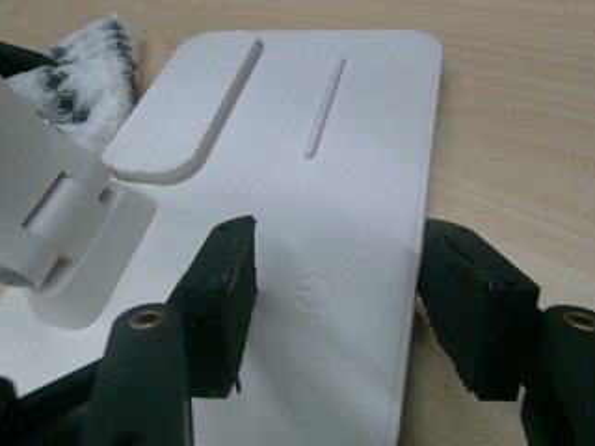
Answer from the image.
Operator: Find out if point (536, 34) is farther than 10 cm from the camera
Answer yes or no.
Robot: Yes
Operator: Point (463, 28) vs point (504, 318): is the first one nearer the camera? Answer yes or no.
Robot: No
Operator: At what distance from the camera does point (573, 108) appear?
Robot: Around 14.3 cm.
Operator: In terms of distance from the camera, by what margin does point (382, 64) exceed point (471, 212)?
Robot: It's 3.1 cm deeper.
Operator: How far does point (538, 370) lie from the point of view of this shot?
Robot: Roughly 6.3 cm.
